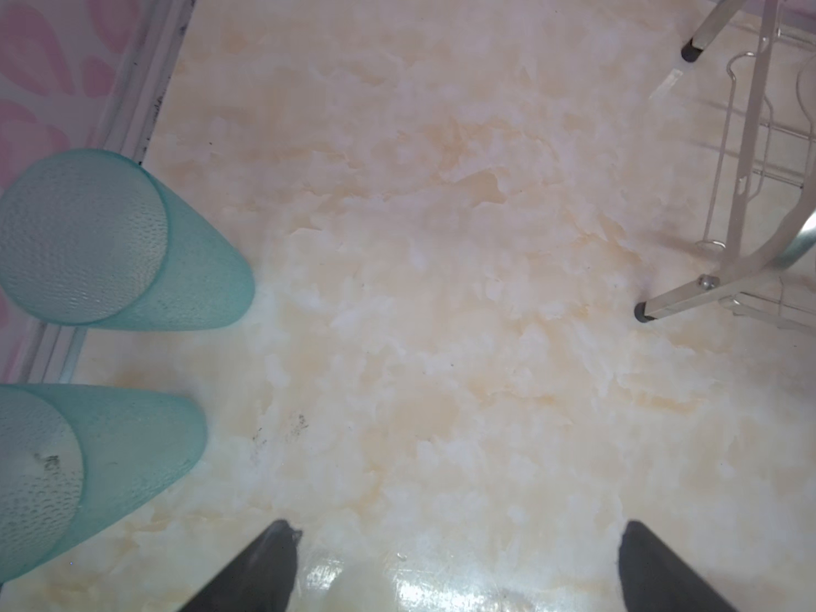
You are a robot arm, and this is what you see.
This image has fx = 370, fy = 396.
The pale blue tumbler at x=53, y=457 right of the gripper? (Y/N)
N
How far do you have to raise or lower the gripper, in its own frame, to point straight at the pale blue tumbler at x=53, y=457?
3.0 centimetres down
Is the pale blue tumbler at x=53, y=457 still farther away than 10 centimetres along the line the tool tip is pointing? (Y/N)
N
